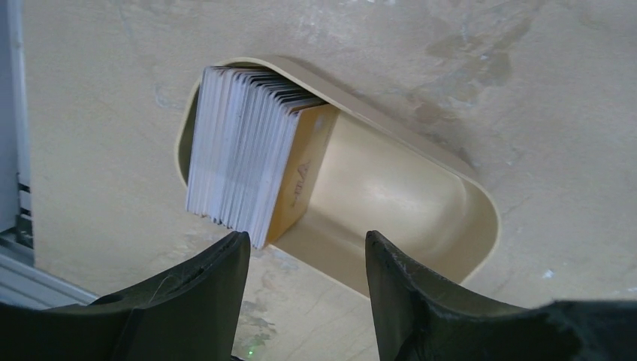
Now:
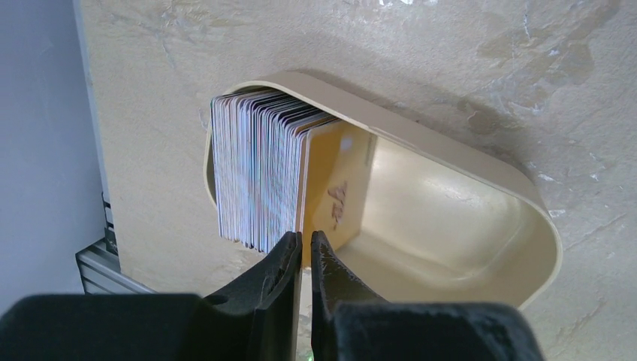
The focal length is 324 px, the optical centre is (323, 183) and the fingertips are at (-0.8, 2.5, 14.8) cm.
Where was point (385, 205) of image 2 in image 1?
[336, 184]
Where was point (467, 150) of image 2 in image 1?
[417, 136]
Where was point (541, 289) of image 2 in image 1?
[482, 263]
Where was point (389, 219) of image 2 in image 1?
[338, 198]
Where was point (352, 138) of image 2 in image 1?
[322, 120]
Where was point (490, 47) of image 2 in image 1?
[435, 47]
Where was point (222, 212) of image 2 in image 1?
[193, 186]
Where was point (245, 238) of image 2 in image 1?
[214, 213]
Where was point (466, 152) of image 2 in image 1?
[414, 136]
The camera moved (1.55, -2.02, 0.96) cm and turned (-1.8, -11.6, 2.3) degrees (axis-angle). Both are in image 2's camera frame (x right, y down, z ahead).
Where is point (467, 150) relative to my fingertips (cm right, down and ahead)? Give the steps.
Same point in image 1: (417, 136)
Lens distortion: small
Corrected for the turn = (417, 136) rotated by (1.8, 11.6, -2.3) degrees = (492, 116)
Parallax in y = 116 - 150 = -34 px
Pixels from centre = 116 - 183 = -67 px
Depth = (focal length * move down - pixels from centre * move ahead) / parallax = (324 * (-2.02) - (-67) * 0.96) / (-34) = (-654.48 - (-64.32)) / (-34) = -590.16 / (-34) = 17.4 cm
Right of the camera = (x - centre x) * depth / focal length = (467 - 323) * 17.4 / 324 = 7.7 cm
Down from the camera = (y - centre y) * depth / focal length = (150 - 183) * 17.4 / 324 = -1.8 cm
Offset = (right, down, depth) - fingertips = (7.7, -1.8, 17.4) - (-0.8, 2.5, 14.8) = (8.5, -4.3, 2.6) cm
Between the fingers? no
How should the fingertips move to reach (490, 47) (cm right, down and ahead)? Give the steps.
Same point in image 1: (435, 47)
Lens distortion: small
Corrected for the turn = (435, 47) rotated by (1.8, 11.6, -2.3) degrees = (511, 14)
Parallax in y = 14 - 47 = -33 px
Pixels from centre = 14 - 183 = -169 px
Depth = (focal length * move down - pixels from centre * move ahead) / parallax = (324 * (-2.02) - (-169) * 0.96) / (-33) = (-654.48 - (-162.24)) / (-33) = -492.24 / (-33) = 14.9 cm
Right of the camera ≈ 7.8 cm
Down from the camera ≈ -6.4 cm
Offset = (right, down, depth) - fingertips = (7.8, -6.4, 14.9) - (-0.8, 2.5, 14.8) = (8.6, -8.9, 0.1) cm
Between the fingers? no
